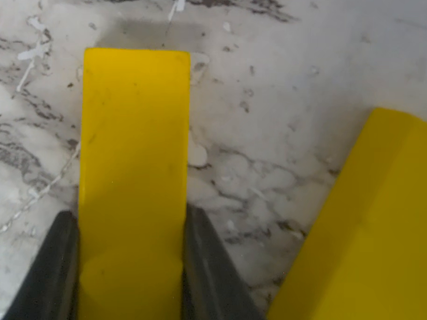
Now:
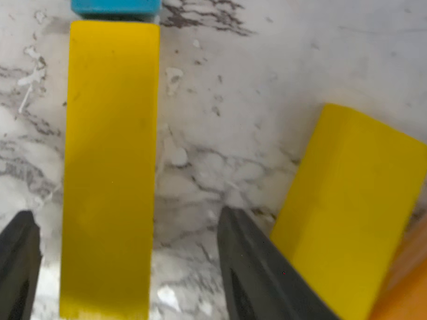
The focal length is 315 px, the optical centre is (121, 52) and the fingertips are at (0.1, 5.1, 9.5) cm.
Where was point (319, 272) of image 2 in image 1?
[359, 302]
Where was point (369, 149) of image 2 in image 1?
out of view
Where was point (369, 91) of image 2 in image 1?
[426, 96]
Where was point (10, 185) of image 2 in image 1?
[2, 173]
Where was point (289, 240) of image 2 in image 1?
[323, 261]
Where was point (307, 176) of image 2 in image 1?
[347, 189]
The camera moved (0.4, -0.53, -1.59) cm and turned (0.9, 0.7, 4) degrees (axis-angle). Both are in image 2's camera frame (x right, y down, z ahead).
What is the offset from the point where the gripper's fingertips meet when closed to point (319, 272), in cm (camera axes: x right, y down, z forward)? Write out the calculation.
In image 1: (359, 302)
Lens distortion: small
Without the rotation = (359, 302) rotated by (-0.9, -0.7, -4) degrees = (373, 290)
Disparity in x = 373 - 319 = 54 px
Pixels from centre = 373 - 121 = 252 px
Depth = (focal length * move right - pixels from centre * move ahead) / disparity = (315 * 0.4 - 252 * (-1.59)) / 54 = (126 - (-400.68)) / 54 = 526.68 / 54 = 9.8 cm
Right of the camera ≈ 6.1 cm
Down from the camera ≈ 6.4 cm
From the fingertips = (right, down, depth) - fingertips = (6.1, 6.4, 9.8) - (0.1, 5.1, 9.5) = (6.0, 1.3, 0.3) cm
Between the fingers? no
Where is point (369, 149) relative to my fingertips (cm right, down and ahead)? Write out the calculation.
In image 1: out of view, so can't triangulate
Depth ≈ 10.1 cm
Right of the camera ≈ 8.0 cm
Down from the camera ≈ 2.9 cm
From the fingertips = (right, down, depth) - fingertips = (8.0, 2.9, 10.1) - (0.1, 5.1, 9.5) = (7.9, -2.2, 0.6) cm
Between the fingers? no
